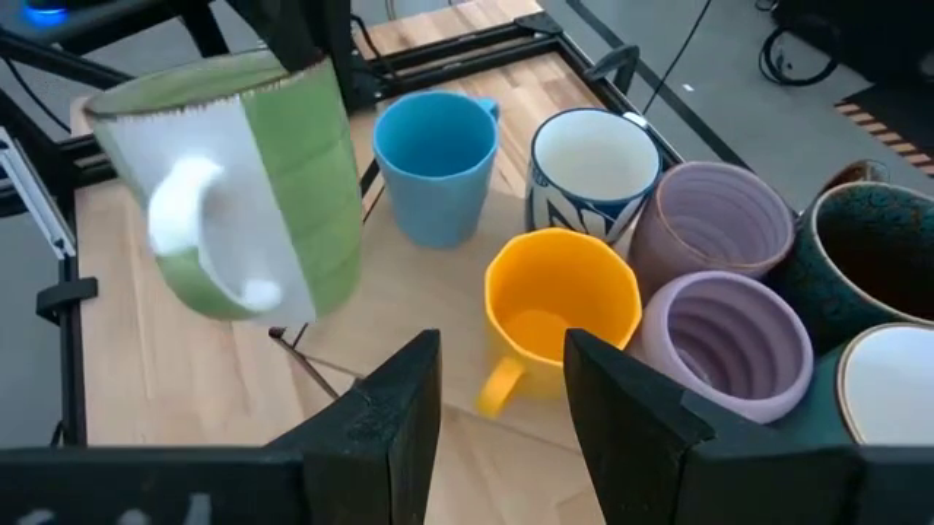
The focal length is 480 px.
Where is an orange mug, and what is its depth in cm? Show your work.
Pixel: (559, 283)
Endpoints: (557, 395), (567, 231)
Apparent size = sqrt((567 - 557)^2 + (395 - 231)^2) = 164 px
Real size ≈ 10.1 cm
Distance = focal length * real size / apparent size = 480 * 10.1 / 164 = 29.6 cm
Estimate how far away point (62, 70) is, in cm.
50.7
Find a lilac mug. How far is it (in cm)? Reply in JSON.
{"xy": [724, 341], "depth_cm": 28.9}
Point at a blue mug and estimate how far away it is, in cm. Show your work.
Pixel: (435, 133)
Endpoints: (430, 247), (437, 91)
Apparent size = sqrt((437 - 430)^2 + (247 - 91)^2) = 156 px
Real size ≈ 12.1 cm
Distance = focal length * real size / apparent size = 480 * 12.1 / 156 = 37.2 cm
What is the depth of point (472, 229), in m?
0.391
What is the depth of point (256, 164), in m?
0.159
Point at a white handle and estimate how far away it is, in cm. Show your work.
Pixel: (238, 301)
Endpoints: (169, 175), (240, 319)
Apparent size = sqrt((240 - 169)^2 + (319 - 175)^2) = 161 px
Real size ≈ 5.2 cm
Distance = focal length * real size / apparent size = 480 * 5.2 / 161 = 15.5 cm
